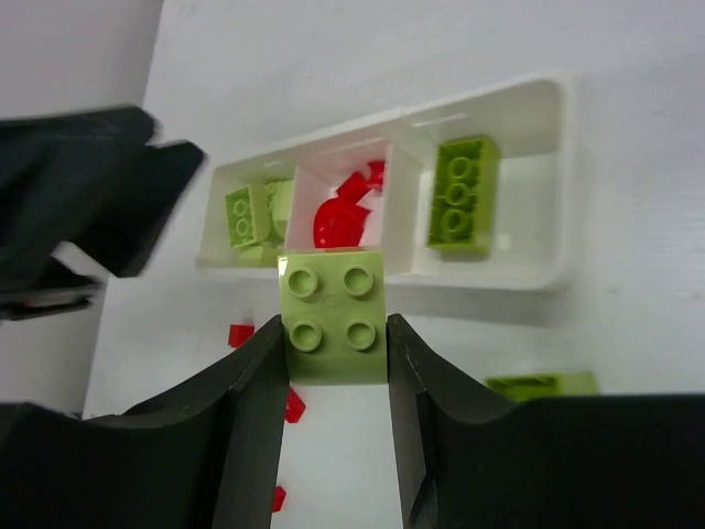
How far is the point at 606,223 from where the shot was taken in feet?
0.713

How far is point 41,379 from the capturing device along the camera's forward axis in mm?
641

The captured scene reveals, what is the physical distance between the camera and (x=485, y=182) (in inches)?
9.60

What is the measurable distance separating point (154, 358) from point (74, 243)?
32.9cm

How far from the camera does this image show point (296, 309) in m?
0.126

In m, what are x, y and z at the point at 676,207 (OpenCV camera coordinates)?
(0.149, -0.028, 0.199)

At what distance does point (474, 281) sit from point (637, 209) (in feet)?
0.302

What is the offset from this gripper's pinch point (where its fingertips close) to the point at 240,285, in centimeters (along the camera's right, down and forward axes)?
(-10.3, -0.2, 26.5)

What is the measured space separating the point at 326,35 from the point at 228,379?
15.07 inches

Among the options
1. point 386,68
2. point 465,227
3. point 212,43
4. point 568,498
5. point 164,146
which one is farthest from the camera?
point 212,43

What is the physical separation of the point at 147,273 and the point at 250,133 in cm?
23.9

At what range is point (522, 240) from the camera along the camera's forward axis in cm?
24.2

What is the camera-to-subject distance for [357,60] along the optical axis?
36.0 centimetres

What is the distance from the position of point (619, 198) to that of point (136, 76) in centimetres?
77.4

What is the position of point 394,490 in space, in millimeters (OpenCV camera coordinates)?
(25, 139, 270)

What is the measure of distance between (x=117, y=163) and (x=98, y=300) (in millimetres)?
611

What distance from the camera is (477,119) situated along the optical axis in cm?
22.8

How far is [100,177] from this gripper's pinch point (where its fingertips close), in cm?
10.4

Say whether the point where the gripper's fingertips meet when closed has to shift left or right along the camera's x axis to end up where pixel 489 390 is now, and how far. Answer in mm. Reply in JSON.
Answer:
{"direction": "right", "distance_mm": 31}

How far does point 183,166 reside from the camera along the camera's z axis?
211 mm

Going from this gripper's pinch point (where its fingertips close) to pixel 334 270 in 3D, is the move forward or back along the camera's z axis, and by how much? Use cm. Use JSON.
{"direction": "back", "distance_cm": 2.5}

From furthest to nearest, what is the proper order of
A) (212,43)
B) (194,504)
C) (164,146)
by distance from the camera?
(212,43) → (164,146) → (194,504)

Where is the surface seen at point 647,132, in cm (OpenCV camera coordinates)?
(14.4, -6.6, 21.2)

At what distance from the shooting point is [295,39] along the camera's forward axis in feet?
1.395

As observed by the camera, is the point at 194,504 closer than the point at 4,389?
Yes

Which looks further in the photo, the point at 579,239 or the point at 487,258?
the point at 487,258

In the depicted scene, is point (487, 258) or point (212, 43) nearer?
point (487, 258)
